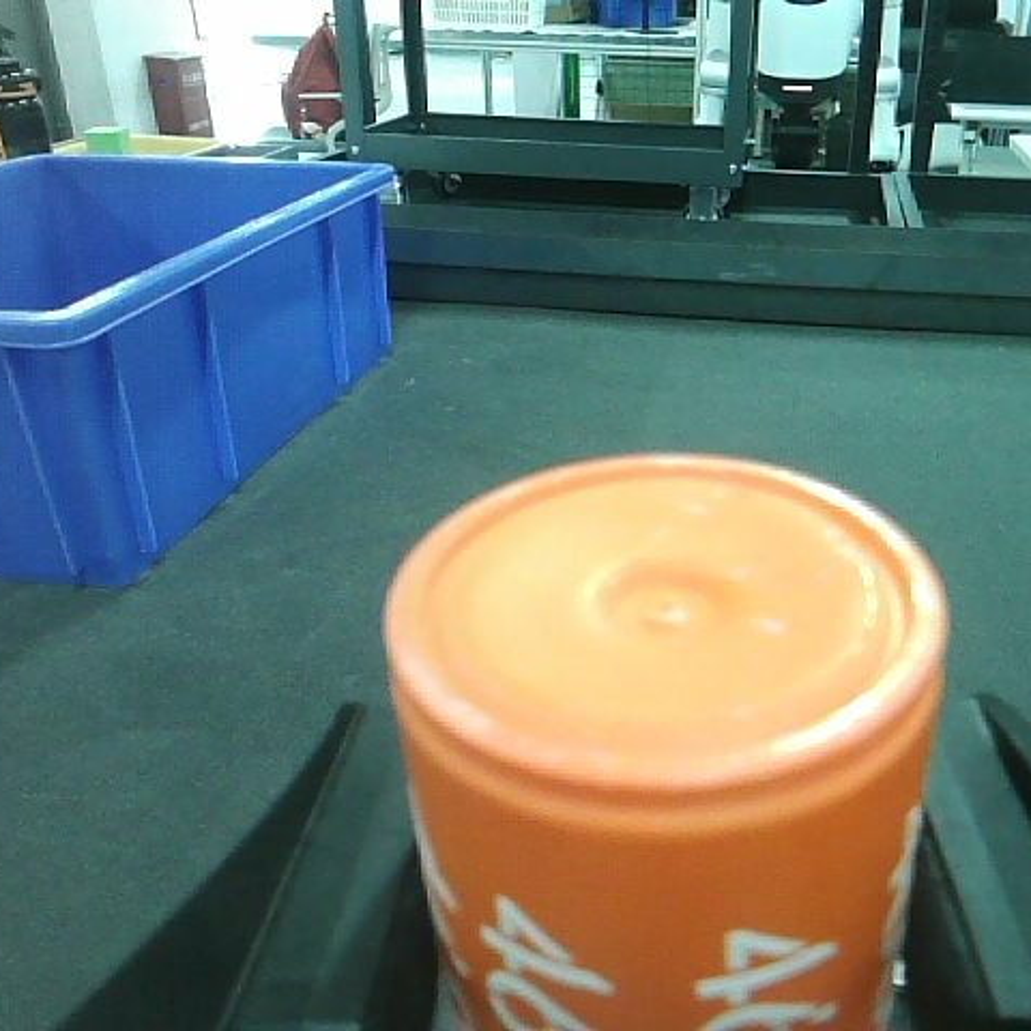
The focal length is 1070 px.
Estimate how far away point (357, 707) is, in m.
0.107
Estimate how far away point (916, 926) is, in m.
0.080
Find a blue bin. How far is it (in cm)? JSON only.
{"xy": [170, 310], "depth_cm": 64.2}
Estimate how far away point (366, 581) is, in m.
0.648
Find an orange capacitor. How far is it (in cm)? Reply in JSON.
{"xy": [666, 660], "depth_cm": 8.3}
